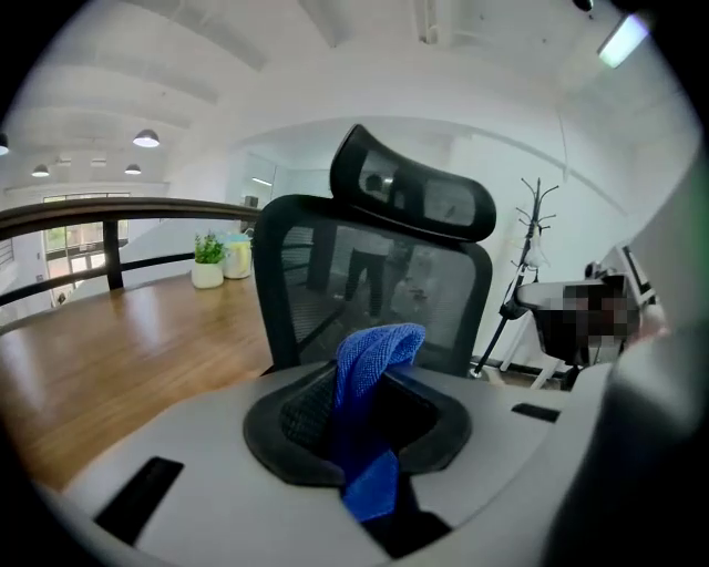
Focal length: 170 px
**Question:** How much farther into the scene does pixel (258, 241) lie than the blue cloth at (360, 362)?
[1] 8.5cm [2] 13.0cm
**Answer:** 2

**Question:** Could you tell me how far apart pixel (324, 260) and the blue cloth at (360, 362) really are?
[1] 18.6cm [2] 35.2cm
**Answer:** 1

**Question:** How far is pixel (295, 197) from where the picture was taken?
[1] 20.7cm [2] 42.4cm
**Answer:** 1

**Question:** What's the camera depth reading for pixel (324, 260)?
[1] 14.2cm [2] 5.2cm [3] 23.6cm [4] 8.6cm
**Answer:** 3

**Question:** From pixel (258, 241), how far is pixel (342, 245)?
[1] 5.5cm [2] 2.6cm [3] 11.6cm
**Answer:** 3

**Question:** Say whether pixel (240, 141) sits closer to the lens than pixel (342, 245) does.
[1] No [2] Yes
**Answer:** 1

